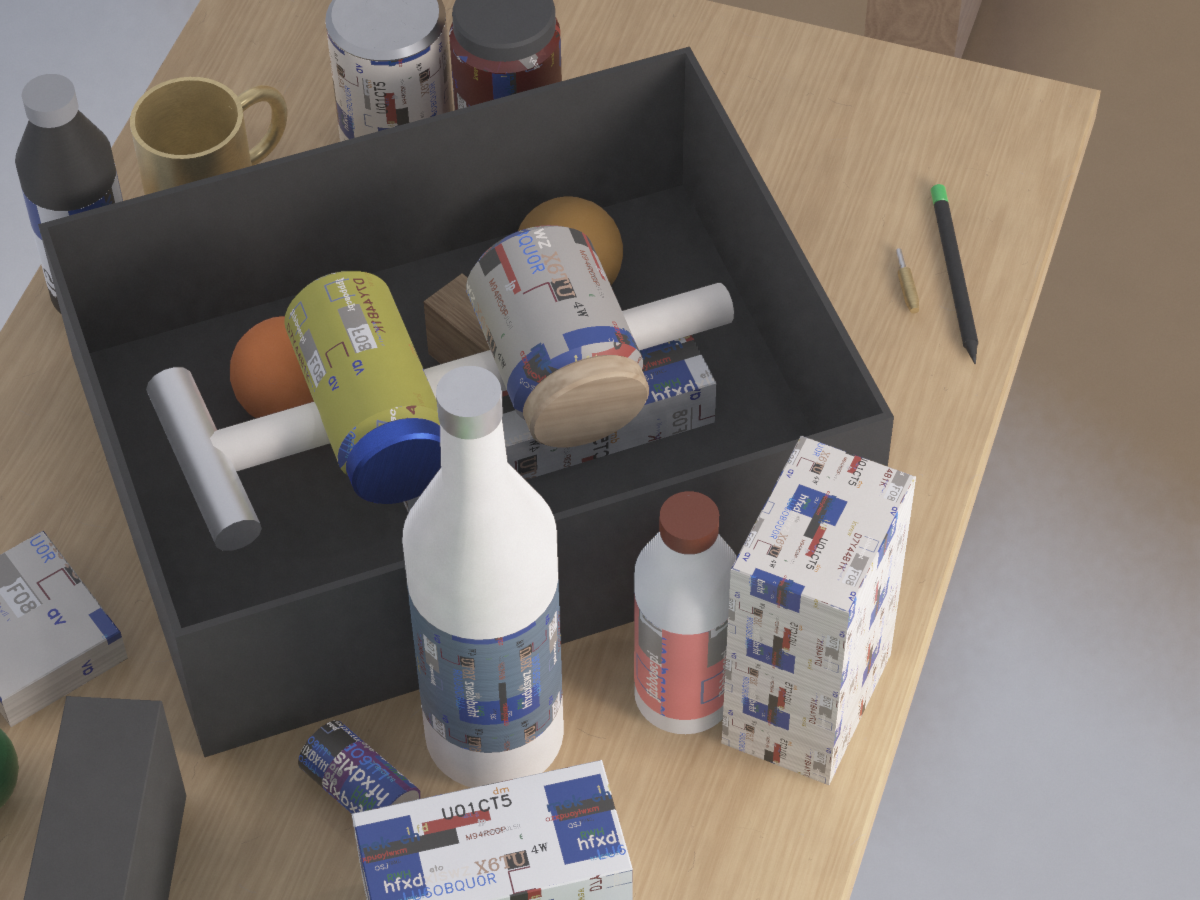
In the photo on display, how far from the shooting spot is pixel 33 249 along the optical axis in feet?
9.637

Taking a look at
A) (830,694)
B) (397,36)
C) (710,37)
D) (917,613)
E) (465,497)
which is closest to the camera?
(465,497)

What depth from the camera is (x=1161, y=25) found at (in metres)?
3.126

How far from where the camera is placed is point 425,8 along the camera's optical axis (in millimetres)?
1678

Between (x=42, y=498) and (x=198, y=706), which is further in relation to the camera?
(x=42, y=498)

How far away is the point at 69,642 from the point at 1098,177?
1.753 m

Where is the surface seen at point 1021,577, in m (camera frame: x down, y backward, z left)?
(0.125, -2.672, -0.412)

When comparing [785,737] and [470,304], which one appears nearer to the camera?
[785,737]

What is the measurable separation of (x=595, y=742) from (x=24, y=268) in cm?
159.4

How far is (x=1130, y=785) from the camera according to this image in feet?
8.308

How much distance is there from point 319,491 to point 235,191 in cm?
18.1

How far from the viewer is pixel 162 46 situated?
3.120 metres

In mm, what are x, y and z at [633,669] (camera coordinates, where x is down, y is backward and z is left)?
(122, -1520, -19)

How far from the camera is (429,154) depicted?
5.340ft

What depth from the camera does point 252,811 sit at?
1.469 m

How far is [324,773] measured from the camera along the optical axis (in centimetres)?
145.3

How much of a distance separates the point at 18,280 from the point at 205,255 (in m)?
1.344

